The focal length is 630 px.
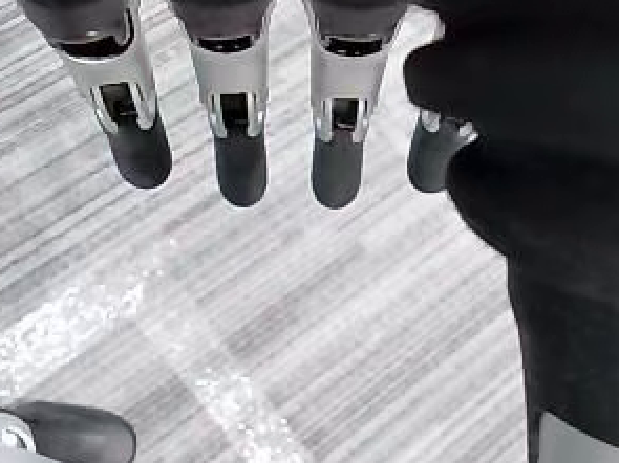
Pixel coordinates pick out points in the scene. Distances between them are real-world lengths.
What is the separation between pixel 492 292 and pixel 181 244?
325 millimetres

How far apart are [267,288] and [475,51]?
554mm

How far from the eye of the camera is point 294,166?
646 millimetres

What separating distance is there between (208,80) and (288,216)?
1.545ft

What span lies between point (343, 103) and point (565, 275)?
0.370 feet

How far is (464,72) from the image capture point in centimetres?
6.6

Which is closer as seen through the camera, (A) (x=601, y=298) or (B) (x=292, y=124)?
(A) (x=601, y=298)

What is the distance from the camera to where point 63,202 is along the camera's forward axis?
58.0cm

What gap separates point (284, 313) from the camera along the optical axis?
609 millimetres

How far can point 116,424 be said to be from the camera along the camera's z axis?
532 mm

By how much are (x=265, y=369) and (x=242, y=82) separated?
0.461 metres

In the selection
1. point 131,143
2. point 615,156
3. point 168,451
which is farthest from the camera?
point 168,451

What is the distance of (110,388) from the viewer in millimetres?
552

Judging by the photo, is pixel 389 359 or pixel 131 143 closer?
pixel 131 143

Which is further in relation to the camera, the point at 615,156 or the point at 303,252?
the point at 303,252

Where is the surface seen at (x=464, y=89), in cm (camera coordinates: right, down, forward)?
(1.5, -1.4, 6.6)

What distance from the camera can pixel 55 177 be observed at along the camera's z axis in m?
0.583

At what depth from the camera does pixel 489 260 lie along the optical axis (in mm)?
680

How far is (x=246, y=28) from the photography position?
142 mm

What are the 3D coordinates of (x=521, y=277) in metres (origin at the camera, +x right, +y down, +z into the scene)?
(0.023, 0.005, 0.068)

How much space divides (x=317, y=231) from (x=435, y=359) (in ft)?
0.578

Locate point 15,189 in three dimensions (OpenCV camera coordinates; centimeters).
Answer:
(-25.6, -3.4, 57.1)

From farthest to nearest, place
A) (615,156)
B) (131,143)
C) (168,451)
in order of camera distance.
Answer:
1. (168,451)
2. (131,143)
3. (615,156)
